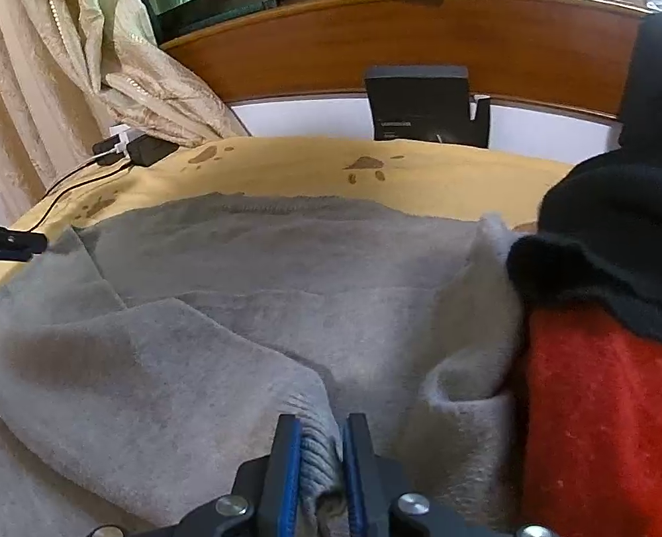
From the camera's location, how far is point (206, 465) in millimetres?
147

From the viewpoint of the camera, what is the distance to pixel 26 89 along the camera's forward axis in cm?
57.6

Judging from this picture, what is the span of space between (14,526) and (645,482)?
0.274 m

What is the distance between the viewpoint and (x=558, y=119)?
1.049 feet

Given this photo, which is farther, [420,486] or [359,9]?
[359,9]

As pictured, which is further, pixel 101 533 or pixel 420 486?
pixel 420 486

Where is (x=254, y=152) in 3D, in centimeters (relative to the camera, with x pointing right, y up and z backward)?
(-8.8, 13.8, -46.1)

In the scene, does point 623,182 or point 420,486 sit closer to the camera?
point 420,486

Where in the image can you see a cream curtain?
(37, 37)

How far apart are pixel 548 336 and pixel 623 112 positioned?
273 mm

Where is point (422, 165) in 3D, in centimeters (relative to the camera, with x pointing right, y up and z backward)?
(8.1, 9.4, -35.2)

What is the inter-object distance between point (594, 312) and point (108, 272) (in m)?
0.330

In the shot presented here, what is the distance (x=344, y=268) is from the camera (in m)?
0.243

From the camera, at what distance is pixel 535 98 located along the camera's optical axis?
1.051 feet

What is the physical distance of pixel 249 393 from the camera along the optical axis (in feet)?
0.566

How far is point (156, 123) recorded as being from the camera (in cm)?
50.1

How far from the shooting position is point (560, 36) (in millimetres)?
267

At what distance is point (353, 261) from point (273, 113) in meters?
0.331

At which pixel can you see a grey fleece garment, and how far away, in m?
[169,348], 0.203 m
